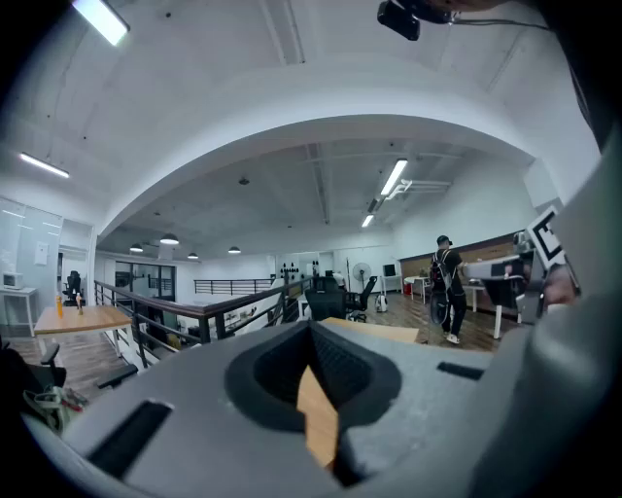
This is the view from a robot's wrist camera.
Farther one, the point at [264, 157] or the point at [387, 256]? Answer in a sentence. I'd go with the point at [387, 256].
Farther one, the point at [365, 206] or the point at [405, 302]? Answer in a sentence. I'd go with the point at [365, 206].
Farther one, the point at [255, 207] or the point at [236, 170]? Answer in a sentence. I'd go with the point at [255, 207].
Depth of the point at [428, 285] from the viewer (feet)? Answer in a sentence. I'd say 11.5 ft.
